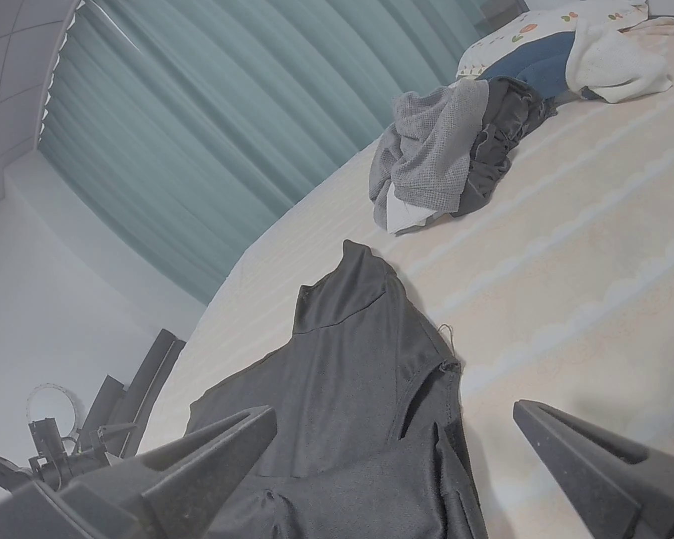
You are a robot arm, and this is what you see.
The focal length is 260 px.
the spot at column 384, row 180 distance from lens ... 396 mm.
depth reading for the spot at column 382, row 232 ... 402 mm.
the spot at column 191, row 162 ↔ the spot at column 492, row 216 distance ... 1988 mm.
the spot at column 202, row 401 / the spot at column 384, row 180 distance ... 563 mm.
